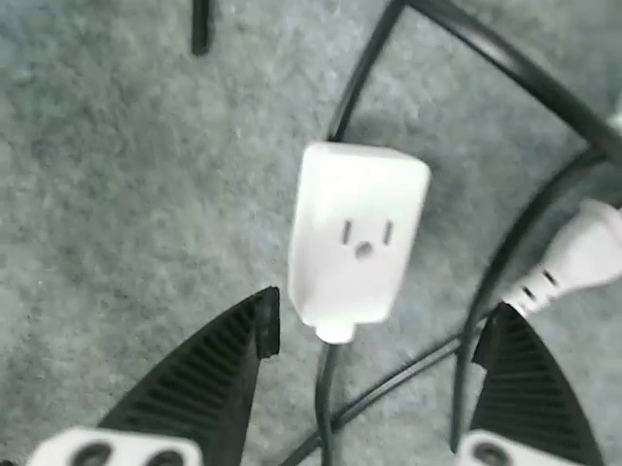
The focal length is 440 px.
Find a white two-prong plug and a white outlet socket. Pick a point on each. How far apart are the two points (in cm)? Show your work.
White two-prong plug: at (583, 250), depth ≈ 12.6 cm
White outlet socket: at (357, 242), depth ≈ 11.6 cm
Gap in the image plane ≈ 6.6 cm
Depth gap = 12.6 - 11.6 = 1.0 cm
Total distance = √(gap in the image plane² + depth gap²) = √(6.6² + 1.0²) = 6.7 cm
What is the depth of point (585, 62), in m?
0.12
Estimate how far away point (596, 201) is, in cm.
12.8
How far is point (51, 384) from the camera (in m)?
0.17
